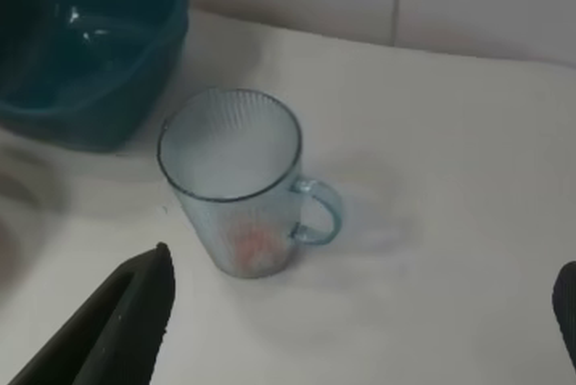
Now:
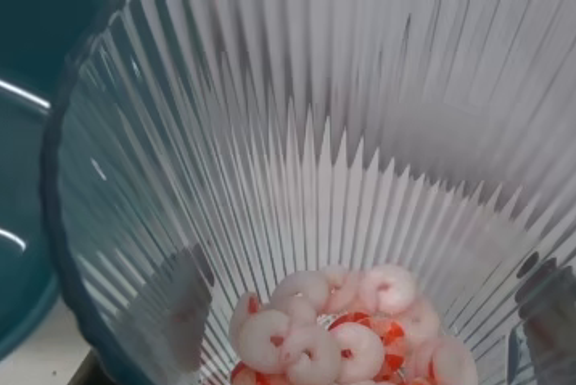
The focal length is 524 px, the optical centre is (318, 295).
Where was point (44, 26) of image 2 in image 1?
out of view
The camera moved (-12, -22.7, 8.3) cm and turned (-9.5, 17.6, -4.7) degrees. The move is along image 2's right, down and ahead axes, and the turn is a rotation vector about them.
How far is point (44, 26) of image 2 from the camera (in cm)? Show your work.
Same point in image 1: out of view, so can't triangulate
Depth ≈ 25.3 cm
